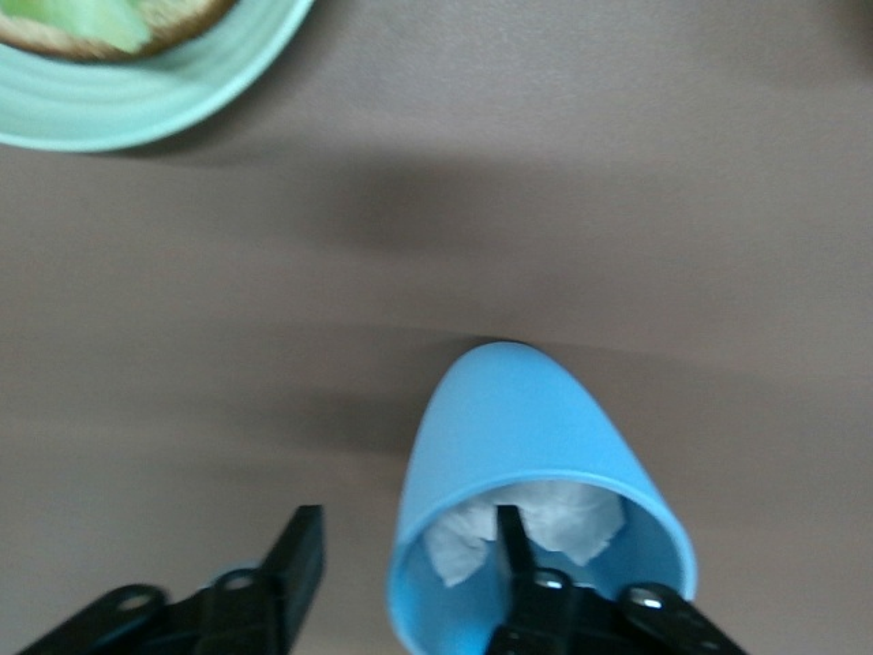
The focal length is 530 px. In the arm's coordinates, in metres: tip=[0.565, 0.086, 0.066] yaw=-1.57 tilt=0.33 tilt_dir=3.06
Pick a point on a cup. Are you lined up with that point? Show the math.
Cup: pixel (525, 450)
Spot straight below the gripper: (407, 533)
Error right in the picture ≈ 0.033 m
Error up in the picture ≈ 0.044 m
Picture right, in the arm's axes = (cos(yaw), sin(yaw)) = (cos(-1.57), sin(-1.57)) = (0.001, -1.000)
Picture up, in the arm's axes = (-sin(yaw), cos(yaw)) = (1.000, 0.001)
Move = error right × picture right + error up × picture up = 0.033 × (0.001, -1.000) + 0.044 × (1.000, 0.001) = (0.044, -0.033) m
New position = tip + move = (0.565, 0.086) + (0.044, -0.033) = (0.609, 0.053) m
Length of the move = √(0.044² + (-0.033)²) = 0.055 m
Lined up (within 0.02 m)? 0.055 ≥ 0.02, so no
